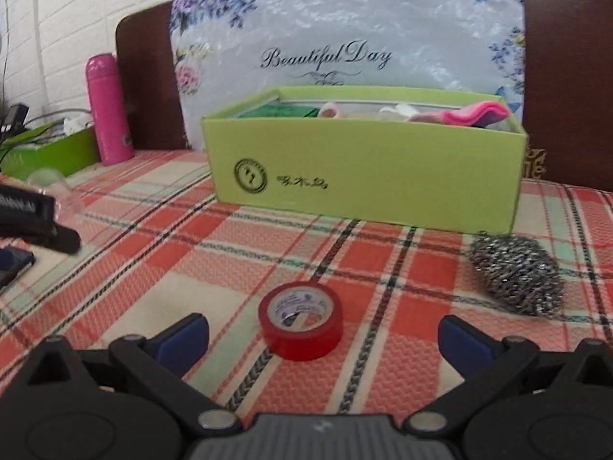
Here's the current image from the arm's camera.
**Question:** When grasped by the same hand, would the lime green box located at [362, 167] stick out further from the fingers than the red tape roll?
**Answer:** Yes

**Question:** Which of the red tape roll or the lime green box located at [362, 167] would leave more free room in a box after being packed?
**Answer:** The red tape roll

